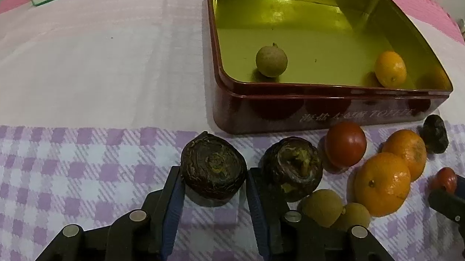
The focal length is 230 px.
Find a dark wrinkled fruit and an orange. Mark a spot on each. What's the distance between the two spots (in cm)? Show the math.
Dark wrinkled fruit: at (212, 166), depth ≈ 11.0 cm
Orange: at (381, 183), depth ≈ 10.3 cm
Difference in the image plane ≈ 10.2 cm
Depth difference = 11.0 − 10.3 = 0.7 cm
Distance = √(difference in the image plane² + depth difference²) = √(10.2² + 0.7²) = 10.2 cm
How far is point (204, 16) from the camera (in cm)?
22.0
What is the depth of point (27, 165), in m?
0.131
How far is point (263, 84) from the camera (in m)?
0.113
